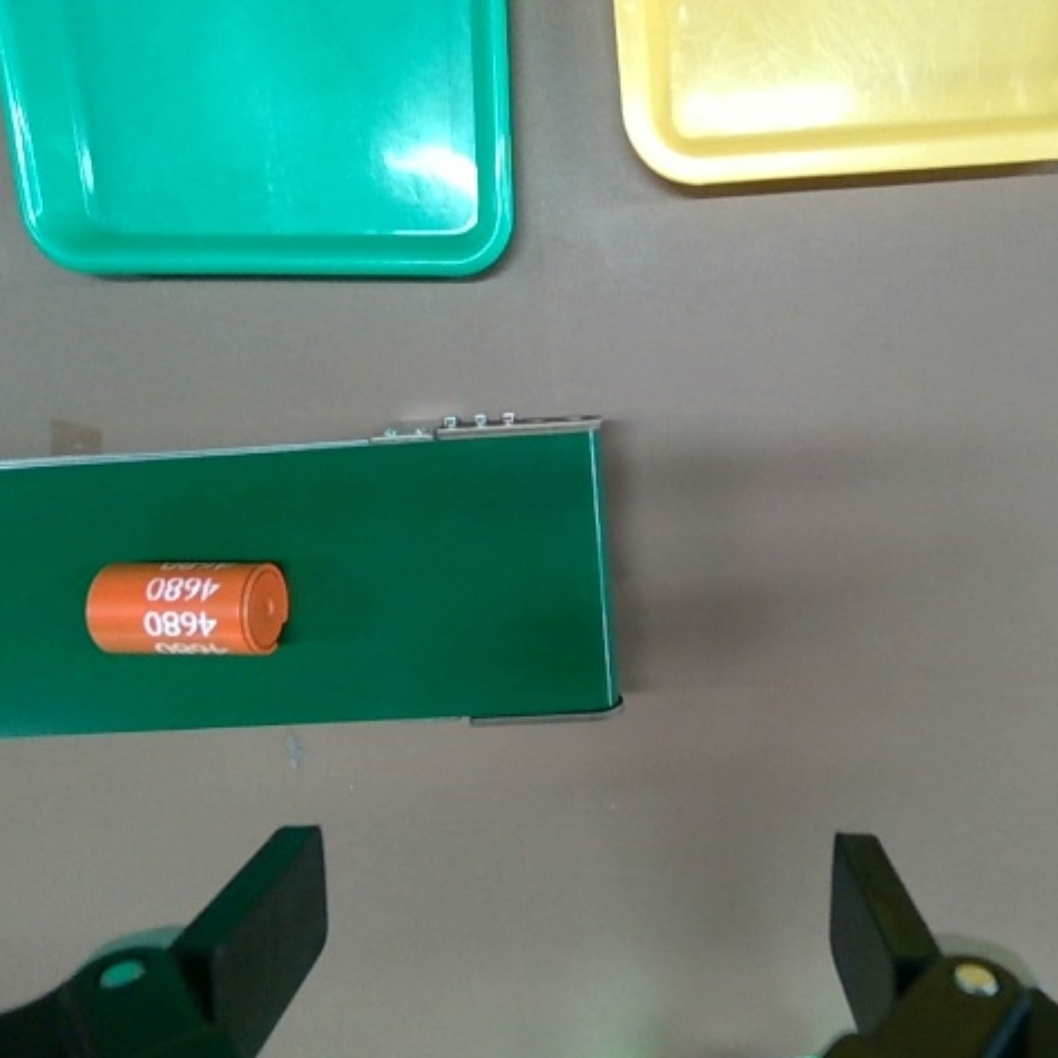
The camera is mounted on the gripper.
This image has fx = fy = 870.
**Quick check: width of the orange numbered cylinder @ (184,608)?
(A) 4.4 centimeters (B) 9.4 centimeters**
A

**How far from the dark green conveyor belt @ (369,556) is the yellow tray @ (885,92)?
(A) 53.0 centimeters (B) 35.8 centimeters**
B

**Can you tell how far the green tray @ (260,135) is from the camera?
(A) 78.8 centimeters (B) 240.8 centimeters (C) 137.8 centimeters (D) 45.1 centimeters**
D

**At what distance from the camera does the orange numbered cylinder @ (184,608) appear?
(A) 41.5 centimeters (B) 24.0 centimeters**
A

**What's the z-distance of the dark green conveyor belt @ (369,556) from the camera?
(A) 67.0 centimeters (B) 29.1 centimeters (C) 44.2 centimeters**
C

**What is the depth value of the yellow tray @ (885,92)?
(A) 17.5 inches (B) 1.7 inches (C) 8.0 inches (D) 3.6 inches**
A

